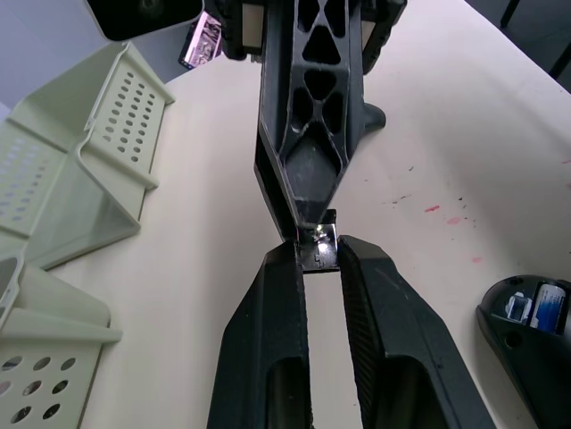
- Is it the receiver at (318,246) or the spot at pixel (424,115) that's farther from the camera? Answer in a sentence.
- The farther one is the spot at pixel (424,115).
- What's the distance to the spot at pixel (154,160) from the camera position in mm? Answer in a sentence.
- That's 509 mm.
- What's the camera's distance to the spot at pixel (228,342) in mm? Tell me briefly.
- About 65 mm.
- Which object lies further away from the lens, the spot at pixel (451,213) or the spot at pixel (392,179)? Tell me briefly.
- the spot at pixel (392,179)
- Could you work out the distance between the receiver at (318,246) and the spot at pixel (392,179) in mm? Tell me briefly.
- Roughly 230 mm.
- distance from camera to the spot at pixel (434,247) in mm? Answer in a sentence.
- It's roughly 255 mm from the lens.
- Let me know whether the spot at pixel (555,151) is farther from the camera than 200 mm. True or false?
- True
